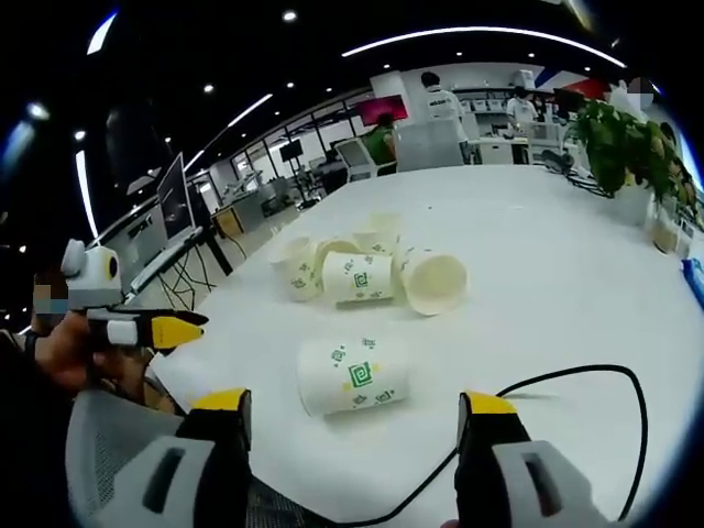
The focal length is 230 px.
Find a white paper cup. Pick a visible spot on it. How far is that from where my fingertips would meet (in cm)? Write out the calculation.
Where the fingertips would meet: pixel (372, 375), depth: about 12.8 cm
White paper cup: pixel (292, 261), depth: about 31.9 cm
Ahead = object depth - fingertip depth = 31.9 - 12.8 = 19.1 cm
Right of the fingertips: about -9.8 cm
Down from the fingertips: about -8.3 cm
Straight-line distance = sqrt(ahead^2 + right^2 + down^2) = sqrt(19.1^2 + (-9.8)^2 + (-8.3)^2) = 23.0 cm
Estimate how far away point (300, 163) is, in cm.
504.8
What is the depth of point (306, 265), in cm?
33.3
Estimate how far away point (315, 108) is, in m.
4.30
